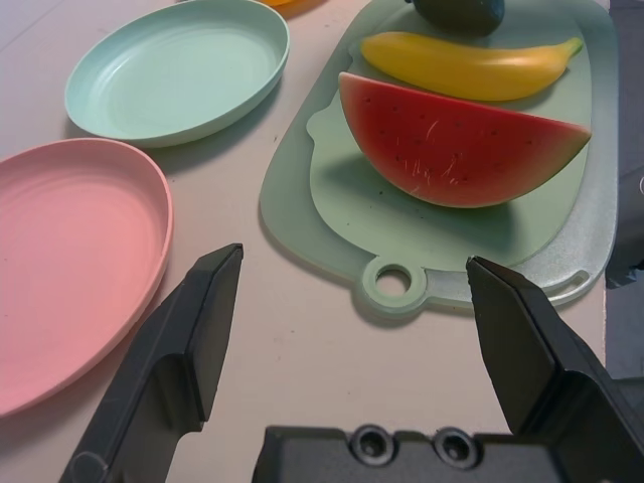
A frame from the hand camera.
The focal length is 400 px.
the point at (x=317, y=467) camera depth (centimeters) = 6
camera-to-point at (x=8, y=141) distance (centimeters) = 34
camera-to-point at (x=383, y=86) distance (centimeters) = 19
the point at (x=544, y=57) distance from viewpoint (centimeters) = 25
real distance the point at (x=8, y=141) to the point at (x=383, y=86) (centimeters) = 33
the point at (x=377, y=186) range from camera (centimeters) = 24
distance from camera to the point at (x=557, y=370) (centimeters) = 8
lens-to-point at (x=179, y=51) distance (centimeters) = 36
